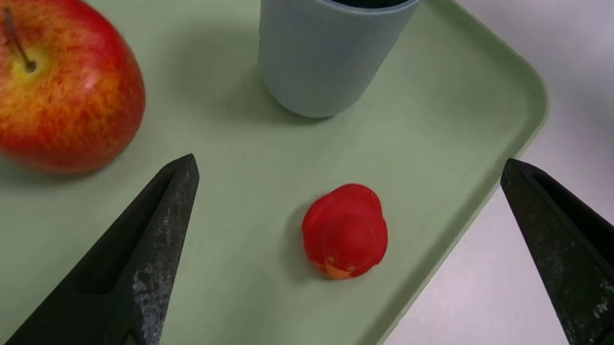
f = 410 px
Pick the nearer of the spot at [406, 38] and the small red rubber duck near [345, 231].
In this photo, of the spot at [406, 38] and the small red rubber duck near [345, 231], the one closer to the camera is the small red rubber duck near [345, 231].
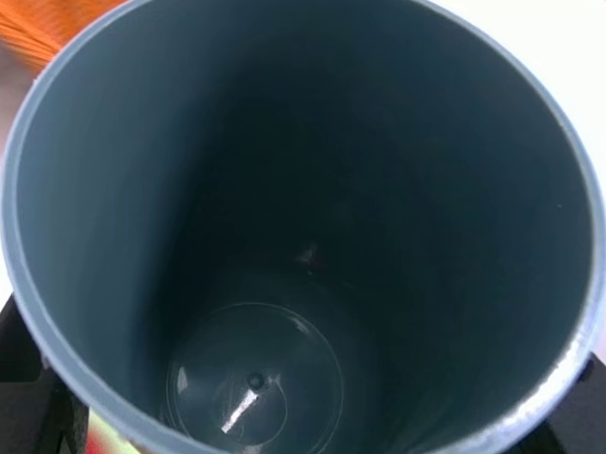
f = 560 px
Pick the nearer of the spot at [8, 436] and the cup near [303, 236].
In this photo, of the spot at [8, 436] and the cup near [303, 236], the one closer to the camera is the spot at [8, 436].
